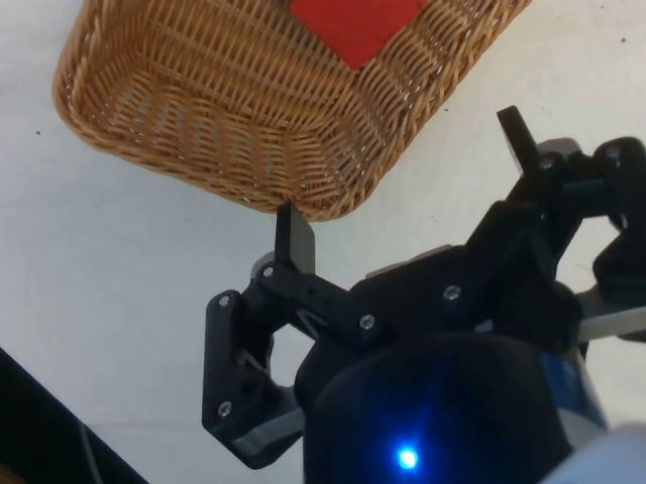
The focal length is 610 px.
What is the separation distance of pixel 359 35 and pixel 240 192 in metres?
0.129

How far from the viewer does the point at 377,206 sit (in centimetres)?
48.0

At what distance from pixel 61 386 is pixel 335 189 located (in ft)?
1.320

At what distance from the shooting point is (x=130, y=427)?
0.697 meters

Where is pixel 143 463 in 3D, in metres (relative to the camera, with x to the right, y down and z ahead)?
(-0.222, 0.258, 0.758)

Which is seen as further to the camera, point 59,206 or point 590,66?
point 59,206

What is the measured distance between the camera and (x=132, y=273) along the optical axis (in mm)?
521

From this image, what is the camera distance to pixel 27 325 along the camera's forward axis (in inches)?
22.22

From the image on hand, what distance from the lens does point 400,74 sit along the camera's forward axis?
361 mm

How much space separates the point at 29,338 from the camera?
0.577 meters

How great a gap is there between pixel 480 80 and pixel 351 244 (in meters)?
0.168

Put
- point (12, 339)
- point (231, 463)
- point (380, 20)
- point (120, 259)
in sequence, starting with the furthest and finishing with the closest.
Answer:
1. point (231, 463)
2. point (12, 339)
3. point (120, 259)
4. point (380, 20)

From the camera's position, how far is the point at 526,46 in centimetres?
39.4

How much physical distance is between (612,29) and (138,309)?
430 mm

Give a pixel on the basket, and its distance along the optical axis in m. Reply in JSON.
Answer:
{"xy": [203, 111], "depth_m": 0.388}

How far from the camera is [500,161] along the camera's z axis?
0.456 meters

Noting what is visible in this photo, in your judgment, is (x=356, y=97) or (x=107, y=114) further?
(x=356, y=97)

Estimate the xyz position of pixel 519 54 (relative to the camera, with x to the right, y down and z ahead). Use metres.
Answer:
(0.125, -0.128, 0.398)
